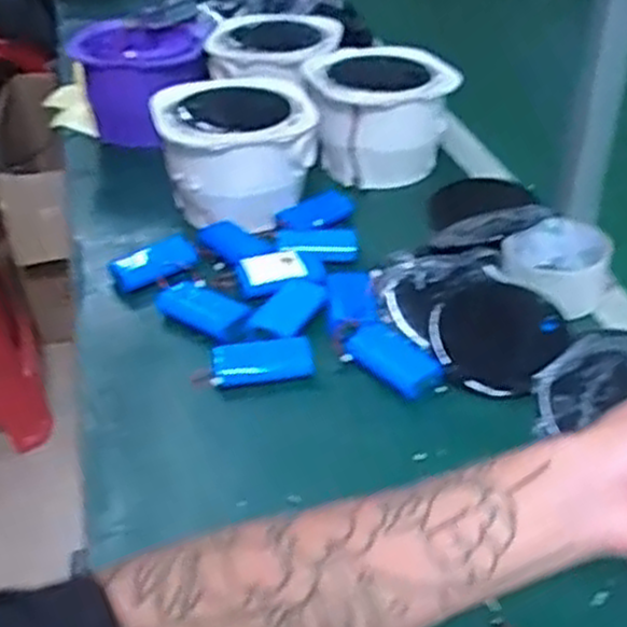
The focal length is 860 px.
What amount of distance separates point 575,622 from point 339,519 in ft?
0.565

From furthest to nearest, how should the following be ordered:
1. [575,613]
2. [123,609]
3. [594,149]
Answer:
[594,149], [575,613], [123,609]

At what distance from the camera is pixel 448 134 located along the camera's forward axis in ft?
2.897

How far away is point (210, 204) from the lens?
2.566 ft

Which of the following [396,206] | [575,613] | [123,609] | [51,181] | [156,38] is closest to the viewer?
[123,609]

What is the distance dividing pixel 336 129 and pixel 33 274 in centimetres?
107.5

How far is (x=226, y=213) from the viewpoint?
792 mm

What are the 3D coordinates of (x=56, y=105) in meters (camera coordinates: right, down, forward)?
(-0.314, -0.255, 1.080)

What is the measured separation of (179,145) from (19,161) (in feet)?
4.709

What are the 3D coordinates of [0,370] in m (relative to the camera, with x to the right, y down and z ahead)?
(-0.559, 0.102, 1.564)

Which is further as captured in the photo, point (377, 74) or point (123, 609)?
point (377, 74)

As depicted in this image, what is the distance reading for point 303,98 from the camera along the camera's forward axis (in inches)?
32.55

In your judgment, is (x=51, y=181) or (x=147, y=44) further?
(x=51, y=181)

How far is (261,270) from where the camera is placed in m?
0.718

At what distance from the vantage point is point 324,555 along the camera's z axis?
355 mm

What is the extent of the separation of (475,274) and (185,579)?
1.357 ft

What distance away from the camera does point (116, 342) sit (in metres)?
0.671

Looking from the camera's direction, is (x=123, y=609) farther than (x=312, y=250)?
No

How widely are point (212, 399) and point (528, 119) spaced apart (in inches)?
47.39

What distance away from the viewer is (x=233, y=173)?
766 millimetres

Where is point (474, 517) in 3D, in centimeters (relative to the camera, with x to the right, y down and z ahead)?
(7.0, 8.9, 36.6)

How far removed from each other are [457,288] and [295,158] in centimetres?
19.8

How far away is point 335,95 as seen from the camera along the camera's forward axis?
82.8 centimetres
